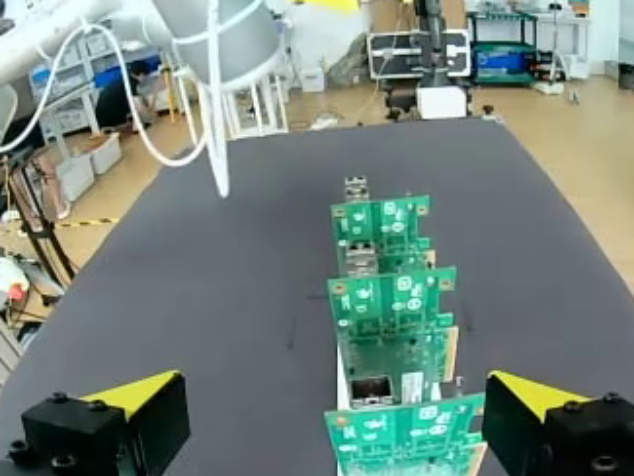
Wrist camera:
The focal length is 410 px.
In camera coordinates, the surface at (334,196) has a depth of 23.1 inches.
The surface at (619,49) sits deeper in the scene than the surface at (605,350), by 123.8 inches.
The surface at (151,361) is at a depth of 14.6 inches.
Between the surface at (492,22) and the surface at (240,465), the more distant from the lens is the surface at (492,22).
